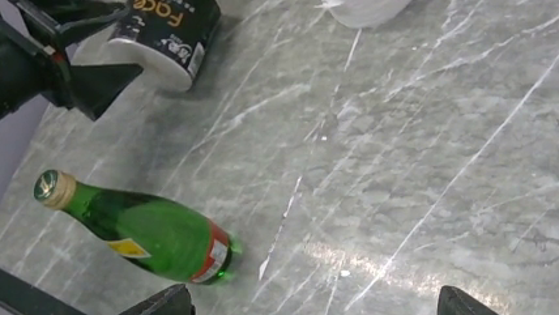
If you faced the camera, which of your ears, left or right, would be nearer to the can seen at 166,29? right
Is there more horizontal room between the can seen at 166,29 and the left edge of the photo than between it and the right edge? no
